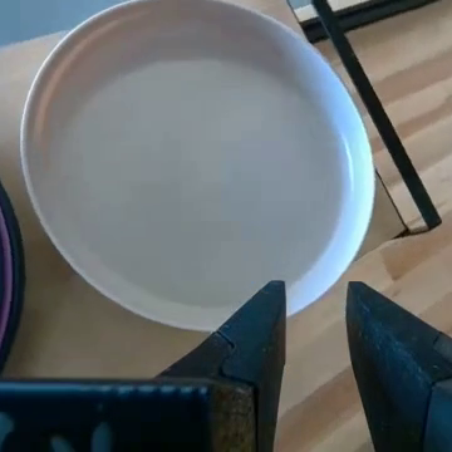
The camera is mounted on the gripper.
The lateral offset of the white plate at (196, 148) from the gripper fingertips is 62 millimeters left.
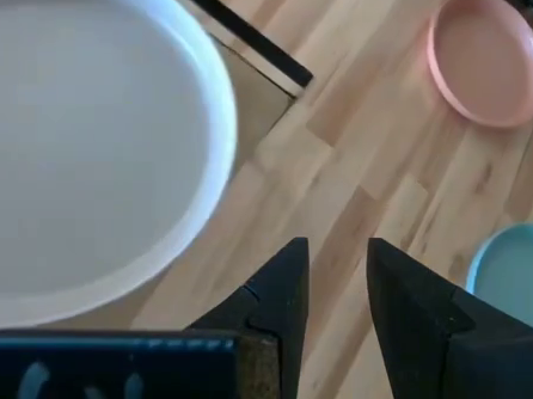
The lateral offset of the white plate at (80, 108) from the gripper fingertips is 132 millimeters left.
